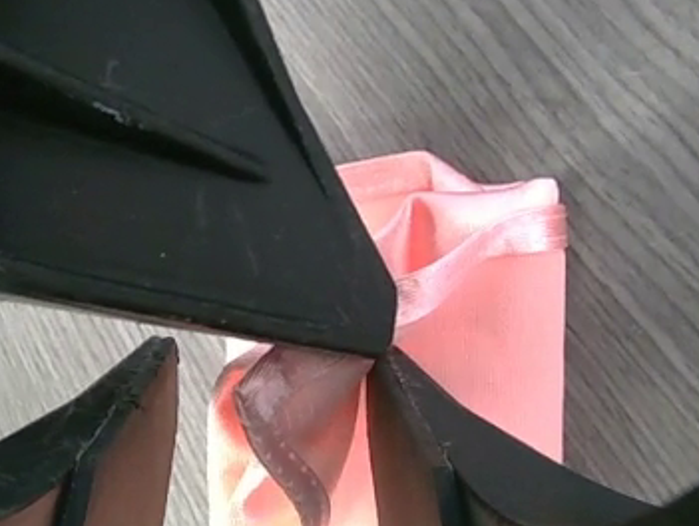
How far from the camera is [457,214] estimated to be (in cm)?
16.2

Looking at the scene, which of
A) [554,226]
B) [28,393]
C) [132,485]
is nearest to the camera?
[132,485]

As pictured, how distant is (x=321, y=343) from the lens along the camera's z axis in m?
0.121

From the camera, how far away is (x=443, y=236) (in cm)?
16.2

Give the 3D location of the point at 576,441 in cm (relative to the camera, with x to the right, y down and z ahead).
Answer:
(4.6, 3.6, 16.2)

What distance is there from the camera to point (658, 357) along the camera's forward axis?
0.155 metres

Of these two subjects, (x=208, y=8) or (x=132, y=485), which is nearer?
(x=132, y=485)

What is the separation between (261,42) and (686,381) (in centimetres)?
10.3

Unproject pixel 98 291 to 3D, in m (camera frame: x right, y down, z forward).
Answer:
(-0.029, 0.003, 0.088)

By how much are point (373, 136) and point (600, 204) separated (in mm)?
54

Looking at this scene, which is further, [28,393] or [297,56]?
[28,393]

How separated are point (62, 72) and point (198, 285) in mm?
33

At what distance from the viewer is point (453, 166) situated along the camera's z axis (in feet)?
0.576

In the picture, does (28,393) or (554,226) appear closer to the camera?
(554,226)

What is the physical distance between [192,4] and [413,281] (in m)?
0.073

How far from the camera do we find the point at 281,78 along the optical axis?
0.367ft

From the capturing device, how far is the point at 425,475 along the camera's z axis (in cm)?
8.8

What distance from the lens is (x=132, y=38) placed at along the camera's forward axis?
0.321ft

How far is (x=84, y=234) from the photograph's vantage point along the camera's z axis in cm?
9.2

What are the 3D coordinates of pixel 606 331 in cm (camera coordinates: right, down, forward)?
(5.1, 1.4, 16.0)

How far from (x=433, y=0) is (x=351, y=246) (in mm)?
81

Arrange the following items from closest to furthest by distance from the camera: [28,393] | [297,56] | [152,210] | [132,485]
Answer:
1. [132,485]
2. [152,210]
3. [297,56]
4. [28,393]

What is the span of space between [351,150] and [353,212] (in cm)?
6.6
